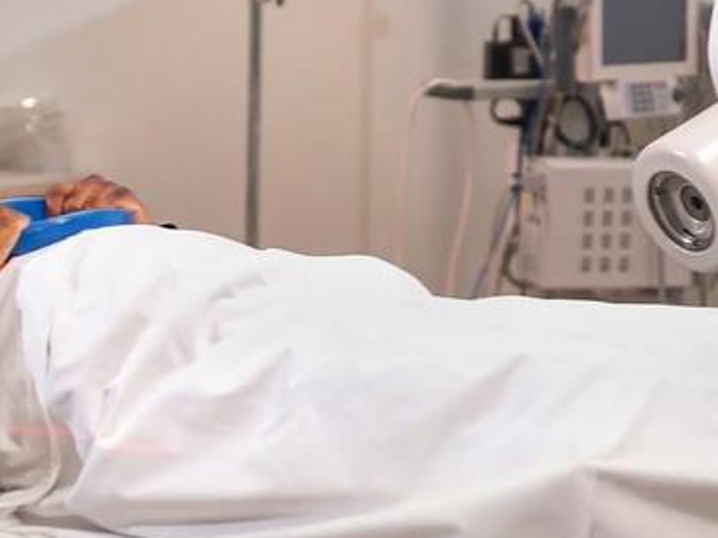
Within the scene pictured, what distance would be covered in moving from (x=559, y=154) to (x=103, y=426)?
63.5 inches

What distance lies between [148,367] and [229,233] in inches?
48.5

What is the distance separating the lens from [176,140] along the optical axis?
2.77 metres

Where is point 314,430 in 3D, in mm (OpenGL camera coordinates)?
(-36, -133, -1261)

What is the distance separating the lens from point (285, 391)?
1.30 m

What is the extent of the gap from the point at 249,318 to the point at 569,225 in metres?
1.30

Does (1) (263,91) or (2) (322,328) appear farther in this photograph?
(1) (263,91)

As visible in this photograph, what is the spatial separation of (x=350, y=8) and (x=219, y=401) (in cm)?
170

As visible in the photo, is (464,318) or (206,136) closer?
(464,318)

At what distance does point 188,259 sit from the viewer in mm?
1506

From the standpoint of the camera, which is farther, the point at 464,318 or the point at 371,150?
the point at 371,150

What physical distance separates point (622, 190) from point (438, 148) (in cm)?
52

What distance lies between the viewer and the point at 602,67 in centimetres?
263

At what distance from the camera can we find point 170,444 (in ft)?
4.30

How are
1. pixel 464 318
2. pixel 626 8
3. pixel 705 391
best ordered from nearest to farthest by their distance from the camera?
pixel 705 391, pixel 464 318, pixel 626 8

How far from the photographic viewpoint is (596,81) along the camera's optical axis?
2652mm

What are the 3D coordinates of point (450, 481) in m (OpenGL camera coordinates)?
(0.07, -0.17, -1.20)

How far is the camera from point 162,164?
8.98ft

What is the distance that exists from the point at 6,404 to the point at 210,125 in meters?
1.47

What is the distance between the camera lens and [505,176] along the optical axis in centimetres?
295

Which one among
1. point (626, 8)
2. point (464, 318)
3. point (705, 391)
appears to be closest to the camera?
point (705, 391)

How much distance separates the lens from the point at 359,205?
9.55 feet

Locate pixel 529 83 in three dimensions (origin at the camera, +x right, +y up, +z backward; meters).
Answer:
(0.31, 0.33, -2.77)
